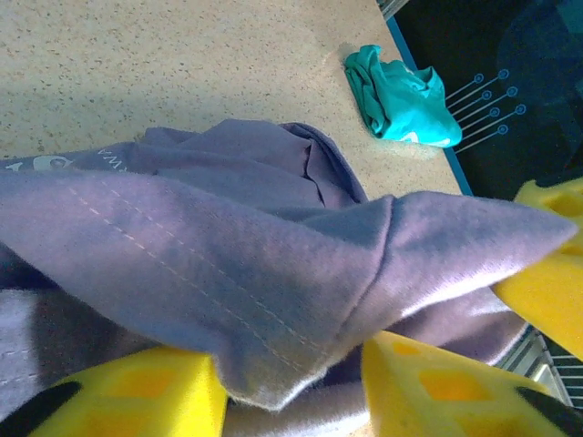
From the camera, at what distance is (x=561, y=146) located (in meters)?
0.597

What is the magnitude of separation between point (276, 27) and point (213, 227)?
0.492 meters

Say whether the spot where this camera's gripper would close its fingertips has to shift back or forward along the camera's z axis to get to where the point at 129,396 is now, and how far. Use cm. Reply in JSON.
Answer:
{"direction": "back", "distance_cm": 3.1}

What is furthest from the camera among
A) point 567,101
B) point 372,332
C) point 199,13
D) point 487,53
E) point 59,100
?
point 487,53

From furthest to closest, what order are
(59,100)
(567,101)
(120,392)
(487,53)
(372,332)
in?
(487,53) → (567,101) → (59,100) → (372,332) → (120,392)

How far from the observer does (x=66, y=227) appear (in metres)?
0.079

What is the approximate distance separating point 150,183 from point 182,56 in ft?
1.137

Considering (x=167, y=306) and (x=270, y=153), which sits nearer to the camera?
(x=167, y=306)

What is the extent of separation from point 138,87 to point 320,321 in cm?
32.8

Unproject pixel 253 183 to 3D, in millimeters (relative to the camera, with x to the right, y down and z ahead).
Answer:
(-33, -30, 311)

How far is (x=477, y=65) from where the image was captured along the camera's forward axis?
67.3cm

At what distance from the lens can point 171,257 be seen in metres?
0.082

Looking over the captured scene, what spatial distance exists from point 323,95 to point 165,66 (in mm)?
230

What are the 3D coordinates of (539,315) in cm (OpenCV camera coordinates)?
(6.5, 2.5, 9.2)

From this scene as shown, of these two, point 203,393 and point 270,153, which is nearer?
point 203,393

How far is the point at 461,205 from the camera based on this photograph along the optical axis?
9.0cm

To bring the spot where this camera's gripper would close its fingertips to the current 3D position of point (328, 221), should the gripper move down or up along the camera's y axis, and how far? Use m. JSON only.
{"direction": "up", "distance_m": 0.033}

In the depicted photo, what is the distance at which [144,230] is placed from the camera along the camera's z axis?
0.267 feet

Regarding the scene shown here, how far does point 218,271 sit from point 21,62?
1.015 feet

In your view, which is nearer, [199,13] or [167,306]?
[167,306]

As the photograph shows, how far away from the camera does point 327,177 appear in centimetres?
37.7

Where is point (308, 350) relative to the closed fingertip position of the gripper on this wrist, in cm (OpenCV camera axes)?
(0.3, -0.4, -1.1)

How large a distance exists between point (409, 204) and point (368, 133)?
477mm

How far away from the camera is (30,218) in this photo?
0.258 feet

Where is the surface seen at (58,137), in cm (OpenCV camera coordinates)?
(-18.3, -6.4, 27.6)

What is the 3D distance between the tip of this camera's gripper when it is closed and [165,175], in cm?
20.9

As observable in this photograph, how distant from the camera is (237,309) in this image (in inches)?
3.26
